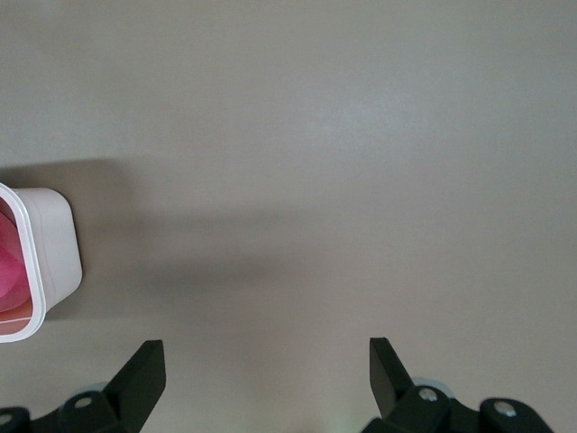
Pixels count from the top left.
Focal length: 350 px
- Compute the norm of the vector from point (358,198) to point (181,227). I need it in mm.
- Around 310 mm
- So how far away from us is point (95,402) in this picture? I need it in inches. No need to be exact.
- Around 4 in
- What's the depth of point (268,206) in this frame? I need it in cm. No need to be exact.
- Around 60 cm
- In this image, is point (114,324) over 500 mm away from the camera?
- Yes
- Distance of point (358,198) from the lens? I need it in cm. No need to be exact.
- Around 59 cm
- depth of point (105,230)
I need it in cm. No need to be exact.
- Around 62 cm
